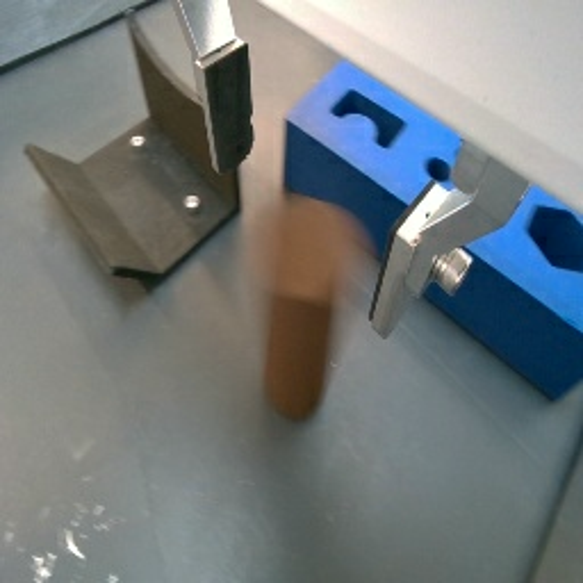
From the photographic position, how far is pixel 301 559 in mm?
185

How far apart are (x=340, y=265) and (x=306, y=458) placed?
0.102m

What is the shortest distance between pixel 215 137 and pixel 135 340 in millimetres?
133

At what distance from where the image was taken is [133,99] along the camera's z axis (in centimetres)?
34.6

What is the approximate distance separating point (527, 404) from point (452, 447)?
0.059 m

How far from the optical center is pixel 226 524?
19.1 centimetres

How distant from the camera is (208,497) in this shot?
0.645 ft

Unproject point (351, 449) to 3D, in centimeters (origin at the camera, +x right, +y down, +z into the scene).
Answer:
(4.0, 7.1, 21.0)

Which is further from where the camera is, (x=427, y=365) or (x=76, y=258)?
(x=76, y=258)

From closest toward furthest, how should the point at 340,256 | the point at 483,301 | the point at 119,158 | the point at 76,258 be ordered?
the point at 340,256 → the point at 483,301 → the point at 76,258 → the point at 119,158

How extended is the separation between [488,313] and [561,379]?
1.96 inches

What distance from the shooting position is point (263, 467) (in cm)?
20.4

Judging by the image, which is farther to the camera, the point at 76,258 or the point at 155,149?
the point at 155,149

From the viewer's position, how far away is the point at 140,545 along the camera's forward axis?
18.6 centimetres

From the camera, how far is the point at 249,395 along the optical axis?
0.730 feet

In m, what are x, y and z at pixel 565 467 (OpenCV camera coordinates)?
(0.167, 0.079, 0.210)

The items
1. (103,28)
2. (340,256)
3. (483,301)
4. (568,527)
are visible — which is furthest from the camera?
(103,28)

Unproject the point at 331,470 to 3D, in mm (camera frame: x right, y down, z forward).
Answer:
(27, 78, 205)

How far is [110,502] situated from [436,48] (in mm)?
216

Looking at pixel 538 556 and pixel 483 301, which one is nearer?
pixel 538 556

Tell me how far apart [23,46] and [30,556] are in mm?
371

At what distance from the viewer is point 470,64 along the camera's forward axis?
0.200 feet

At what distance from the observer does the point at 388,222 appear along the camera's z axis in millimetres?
246
